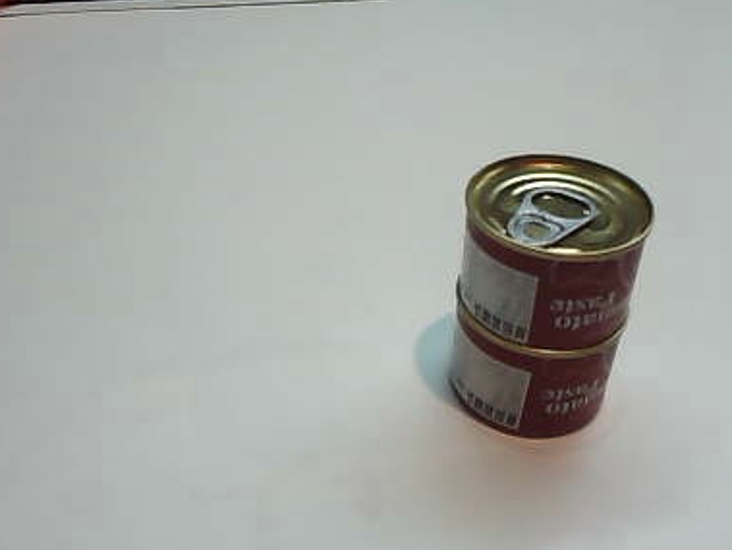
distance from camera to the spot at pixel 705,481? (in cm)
26.6
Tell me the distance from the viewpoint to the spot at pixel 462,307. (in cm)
26.6
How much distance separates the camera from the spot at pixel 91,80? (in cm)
47.0
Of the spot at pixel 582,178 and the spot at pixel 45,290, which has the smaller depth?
spot at pixel 582,178
